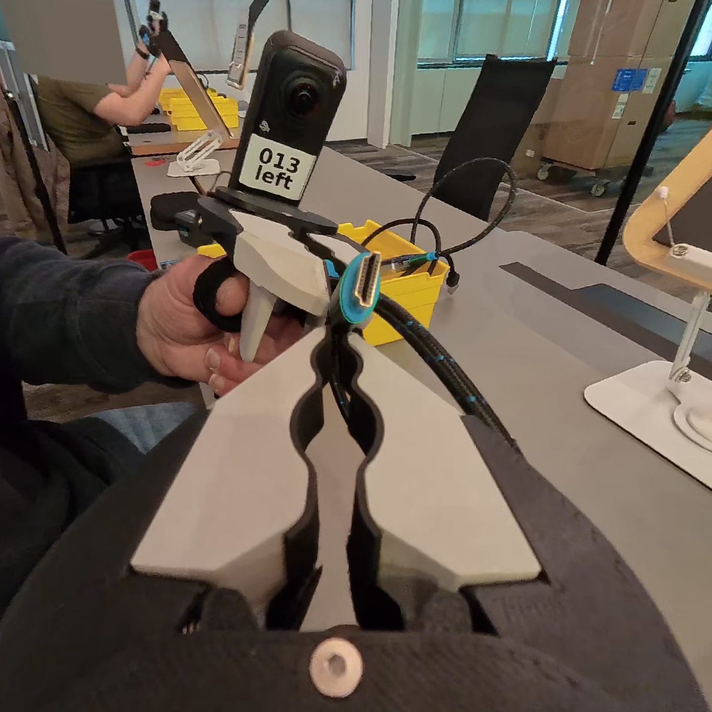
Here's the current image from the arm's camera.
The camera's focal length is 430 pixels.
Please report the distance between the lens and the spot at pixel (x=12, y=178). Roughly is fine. approx. 6 ft
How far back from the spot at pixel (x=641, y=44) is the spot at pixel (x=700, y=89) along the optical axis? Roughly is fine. approx. 6 ft
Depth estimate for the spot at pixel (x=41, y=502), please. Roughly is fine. approx. 1 ft
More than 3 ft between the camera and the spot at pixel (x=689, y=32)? yes
